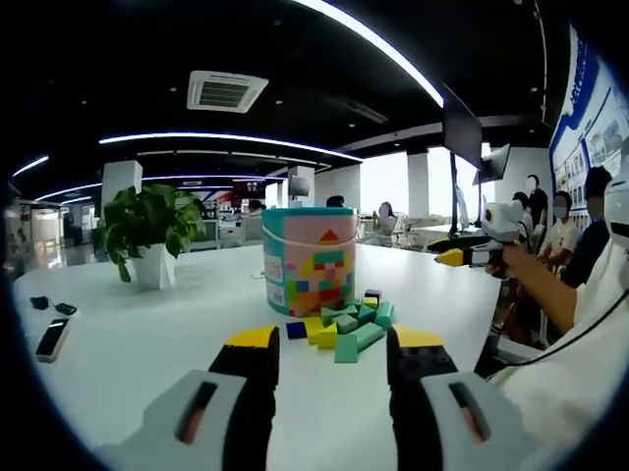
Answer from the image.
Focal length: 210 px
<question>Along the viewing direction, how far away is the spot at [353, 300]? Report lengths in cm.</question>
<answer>37 centimetres.</answer>
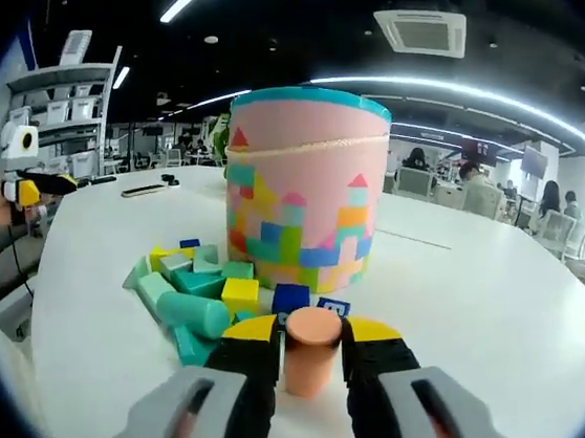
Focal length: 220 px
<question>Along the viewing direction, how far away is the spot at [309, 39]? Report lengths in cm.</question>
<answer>239 centimetres.</answer>
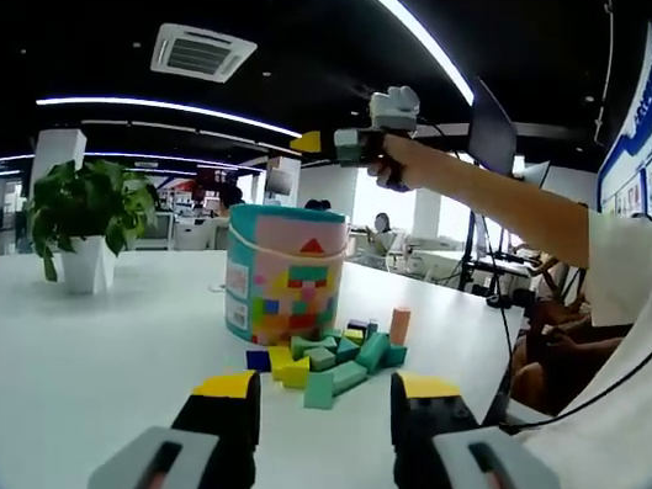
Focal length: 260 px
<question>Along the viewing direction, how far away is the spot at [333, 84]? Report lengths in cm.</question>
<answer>321 centimetres.</answer>
